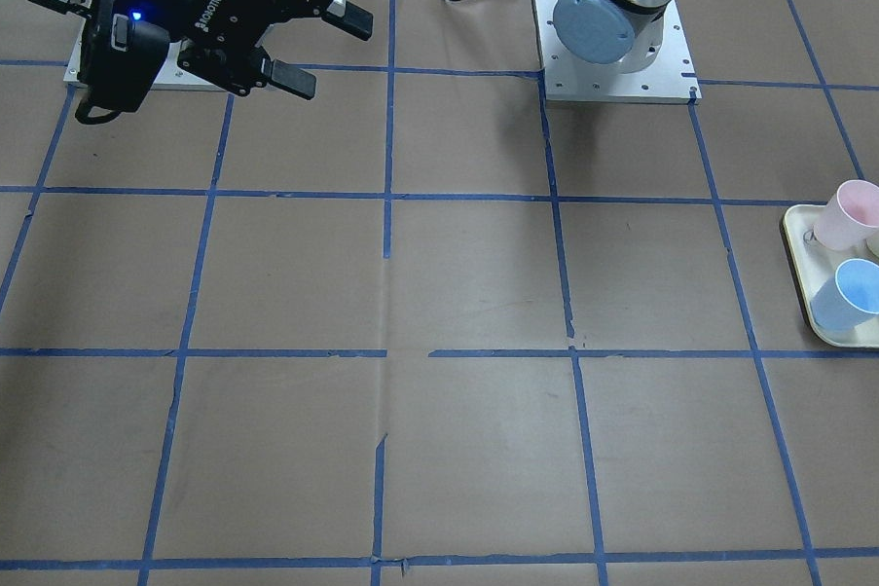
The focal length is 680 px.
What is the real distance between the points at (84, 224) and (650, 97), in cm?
86.4
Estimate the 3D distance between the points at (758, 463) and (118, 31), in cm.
79.3
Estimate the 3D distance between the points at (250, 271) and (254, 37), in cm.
45.9
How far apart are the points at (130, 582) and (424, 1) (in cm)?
95.0
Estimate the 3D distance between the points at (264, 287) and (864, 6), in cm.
115.6
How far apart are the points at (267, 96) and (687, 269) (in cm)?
67.4
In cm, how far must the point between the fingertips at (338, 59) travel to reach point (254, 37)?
6.7
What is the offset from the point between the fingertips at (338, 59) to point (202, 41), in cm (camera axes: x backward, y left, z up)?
3.1, 9.5, 0.5
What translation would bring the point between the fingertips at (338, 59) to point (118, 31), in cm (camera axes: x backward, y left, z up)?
14.0, 10.6, -2.3
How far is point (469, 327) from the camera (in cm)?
87.0
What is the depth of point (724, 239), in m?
0.955
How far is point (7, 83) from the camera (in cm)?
104.1
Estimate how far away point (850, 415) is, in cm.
84.0
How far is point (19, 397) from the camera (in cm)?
80.1
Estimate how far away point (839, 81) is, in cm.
112.6
